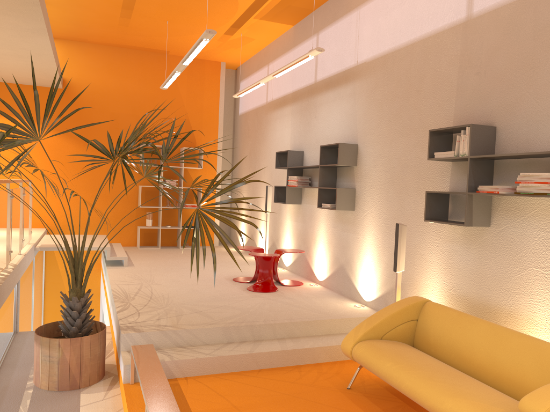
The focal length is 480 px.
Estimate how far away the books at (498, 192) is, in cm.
347.6
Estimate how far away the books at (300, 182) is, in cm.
679.2
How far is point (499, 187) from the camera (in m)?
3.47
